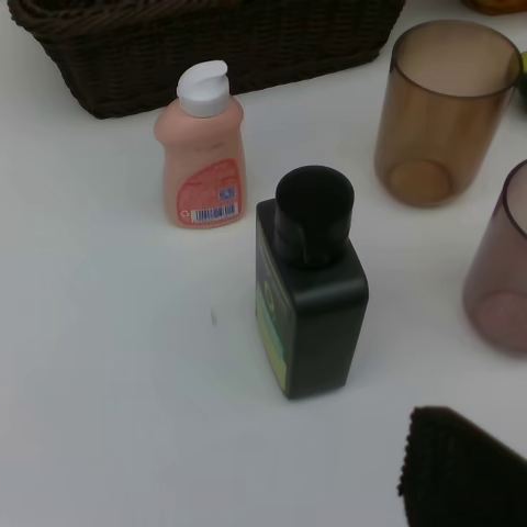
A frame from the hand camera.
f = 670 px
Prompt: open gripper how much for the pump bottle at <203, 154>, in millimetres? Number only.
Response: 48

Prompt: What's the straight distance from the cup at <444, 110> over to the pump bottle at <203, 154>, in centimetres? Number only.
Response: 13

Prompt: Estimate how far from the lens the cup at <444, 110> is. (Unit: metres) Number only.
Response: 0.37

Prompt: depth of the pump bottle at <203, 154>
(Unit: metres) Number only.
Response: 0.40

